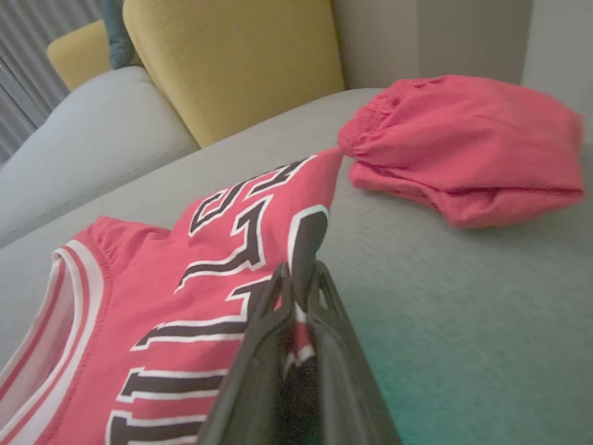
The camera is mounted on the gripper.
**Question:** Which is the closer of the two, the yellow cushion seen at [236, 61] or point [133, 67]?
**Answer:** the yellow cushion seen at [236, 61]

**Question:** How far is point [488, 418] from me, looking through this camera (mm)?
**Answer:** approximately 122 millimetres

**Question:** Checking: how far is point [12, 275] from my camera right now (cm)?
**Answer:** approximately 30.0 centimetres

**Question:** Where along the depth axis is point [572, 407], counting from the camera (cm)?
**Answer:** approximately 11.5 centimetres

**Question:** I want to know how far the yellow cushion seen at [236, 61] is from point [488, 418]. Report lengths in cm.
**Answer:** approximately 55.5 centimetres

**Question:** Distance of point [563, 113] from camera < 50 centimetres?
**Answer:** yep

